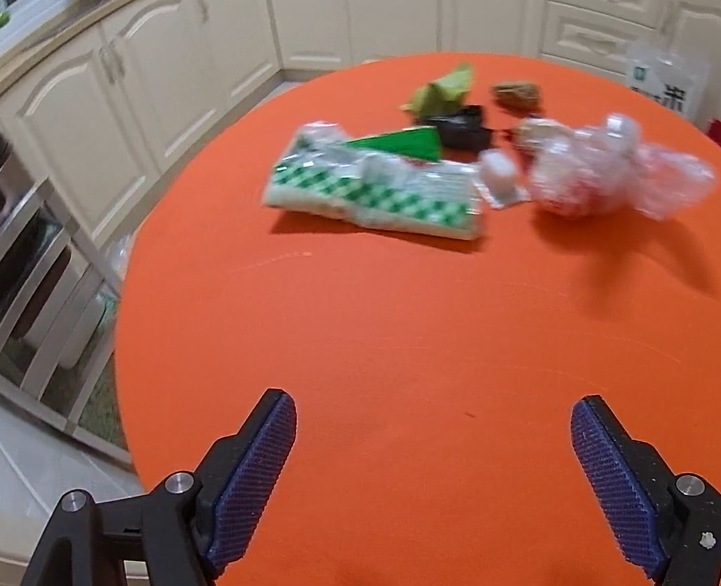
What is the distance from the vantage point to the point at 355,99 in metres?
0.422

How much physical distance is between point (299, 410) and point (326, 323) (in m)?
0.059

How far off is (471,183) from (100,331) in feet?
2.590

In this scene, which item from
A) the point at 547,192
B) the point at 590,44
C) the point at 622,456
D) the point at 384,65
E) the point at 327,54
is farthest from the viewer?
the point at 327,54

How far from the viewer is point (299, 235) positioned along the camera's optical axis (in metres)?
0.310

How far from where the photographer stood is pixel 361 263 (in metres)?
0.286

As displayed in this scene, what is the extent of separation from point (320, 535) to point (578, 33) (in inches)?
64.10

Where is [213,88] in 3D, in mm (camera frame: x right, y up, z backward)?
(-639, 826, -1513)

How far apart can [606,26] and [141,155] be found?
1.727m

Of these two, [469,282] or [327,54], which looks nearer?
[469,282]

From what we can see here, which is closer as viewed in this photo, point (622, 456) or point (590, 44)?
point (622, 456)

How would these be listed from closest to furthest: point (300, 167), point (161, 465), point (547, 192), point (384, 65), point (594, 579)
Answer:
point (594, 579) → point (161, 465) → point (547, 192) → point (300, 167) → point (384, 65)

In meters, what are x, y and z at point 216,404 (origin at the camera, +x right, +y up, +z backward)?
(-0.090, -0.067, -0.240)

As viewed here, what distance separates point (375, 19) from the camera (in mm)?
1469

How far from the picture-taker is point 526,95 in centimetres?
35.0

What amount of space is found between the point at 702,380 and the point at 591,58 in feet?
4.912

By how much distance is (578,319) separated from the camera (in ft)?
0.779

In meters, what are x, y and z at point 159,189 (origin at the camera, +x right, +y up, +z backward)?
(-0.788, 0.386, -1.451)

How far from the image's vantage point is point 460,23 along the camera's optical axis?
1341 mm

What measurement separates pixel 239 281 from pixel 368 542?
192mm

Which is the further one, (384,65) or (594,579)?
(384,65)

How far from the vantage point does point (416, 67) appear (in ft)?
1.490

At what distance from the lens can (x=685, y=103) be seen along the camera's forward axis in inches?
40.62
